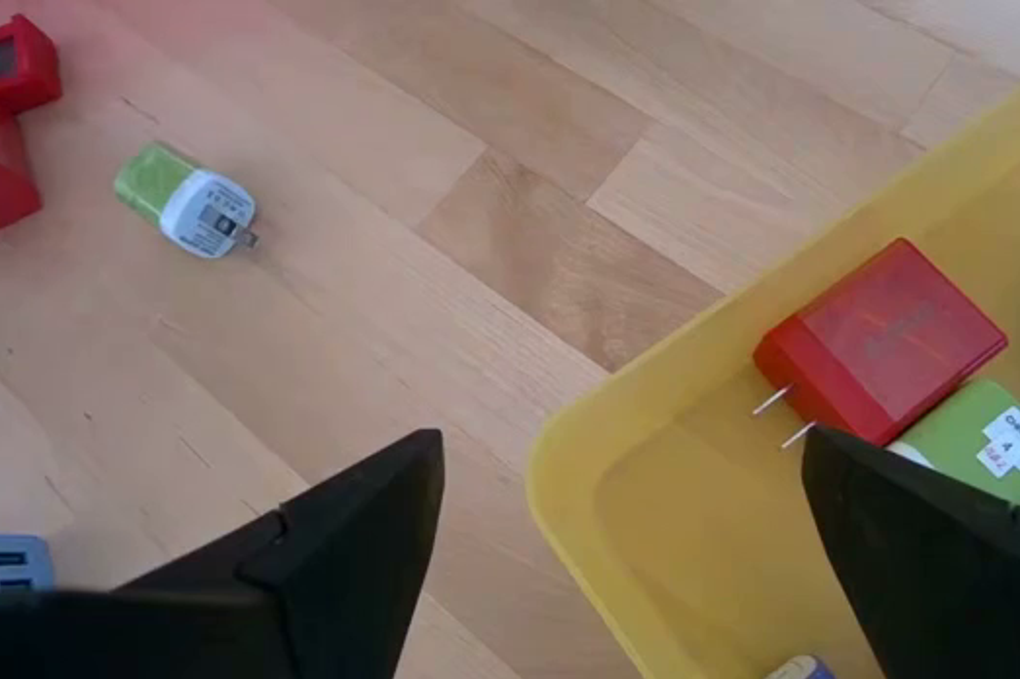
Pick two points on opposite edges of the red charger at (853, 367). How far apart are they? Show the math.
Real size ≈ 5.9 cm
Edge pixels: (799, 412), (954, 284)
Apparent size = √((954 − 799)² + (412 − 284)²) = 201 px
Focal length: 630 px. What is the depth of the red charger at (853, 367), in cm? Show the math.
Distance from the camera = focal length × real size / apparent size = 630 × 5.9 / 201 = 18.5 cm
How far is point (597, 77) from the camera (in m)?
0.258
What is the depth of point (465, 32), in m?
0.271
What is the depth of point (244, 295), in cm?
24.0
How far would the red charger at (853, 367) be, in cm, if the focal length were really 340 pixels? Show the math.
Distance from the camera = focal length × real size / apparent size = 340 × 5.9 / 201 = 10.0 cm
